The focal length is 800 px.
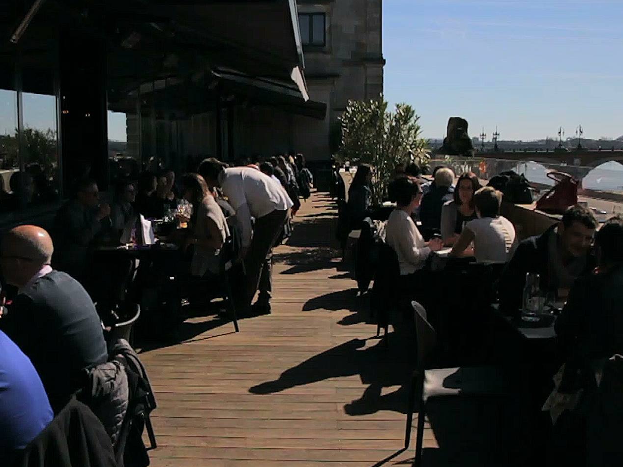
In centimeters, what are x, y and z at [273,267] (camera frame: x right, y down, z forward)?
(-50, 45, 1057)

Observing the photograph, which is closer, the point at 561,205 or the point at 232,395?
the point at 232,395

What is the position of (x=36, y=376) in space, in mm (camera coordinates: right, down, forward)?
(-844, 439, 2424)

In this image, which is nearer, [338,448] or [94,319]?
[94,319]

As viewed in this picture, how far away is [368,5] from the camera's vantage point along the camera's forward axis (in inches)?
1370

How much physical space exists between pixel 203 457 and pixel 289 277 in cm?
572

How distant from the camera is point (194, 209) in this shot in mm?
6734

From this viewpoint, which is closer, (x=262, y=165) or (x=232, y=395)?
(x=232, y=395)

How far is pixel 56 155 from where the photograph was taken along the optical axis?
9.15m

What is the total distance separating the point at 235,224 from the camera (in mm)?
7401

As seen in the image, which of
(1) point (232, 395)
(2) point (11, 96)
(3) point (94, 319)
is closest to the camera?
(3) point (94, 319)

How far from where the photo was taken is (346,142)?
17.9m

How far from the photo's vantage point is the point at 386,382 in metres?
5.44

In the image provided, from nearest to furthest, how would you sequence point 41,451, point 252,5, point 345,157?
point 41,451
point 252,5
point 345,157

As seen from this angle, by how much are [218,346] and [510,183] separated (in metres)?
3.63

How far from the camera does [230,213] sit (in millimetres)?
7719

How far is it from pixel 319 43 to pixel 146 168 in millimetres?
22322

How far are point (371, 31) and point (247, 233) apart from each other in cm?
2881

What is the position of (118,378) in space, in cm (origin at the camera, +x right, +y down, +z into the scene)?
(-71, 54, 294)

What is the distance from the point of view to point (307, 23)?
35.2 metres

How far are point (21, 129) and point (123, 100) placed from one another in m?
4.31

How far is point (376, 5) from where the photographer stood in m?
34.9

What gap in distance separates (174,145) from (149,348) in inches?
441
